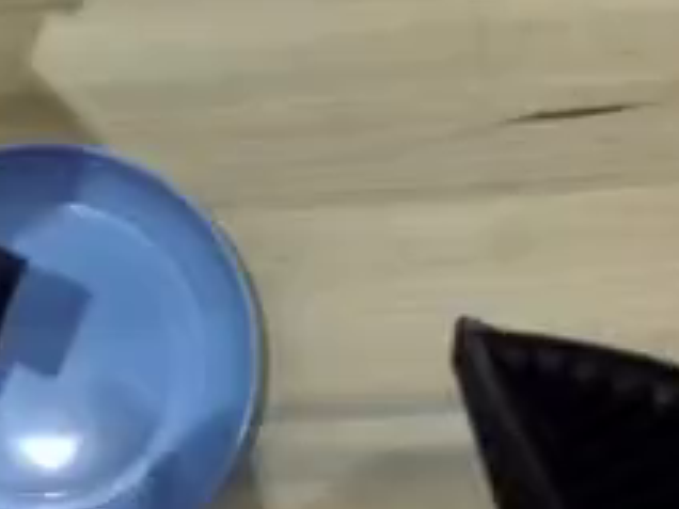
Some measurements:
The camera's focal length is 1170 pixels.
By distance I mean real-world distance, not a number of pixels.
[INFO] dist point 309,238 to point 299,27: 4in
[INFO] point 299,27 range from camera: 20in
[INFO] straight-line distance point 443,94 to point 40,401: 9in
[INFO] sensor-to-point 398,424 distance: 19in
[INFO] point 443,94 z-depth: 20in
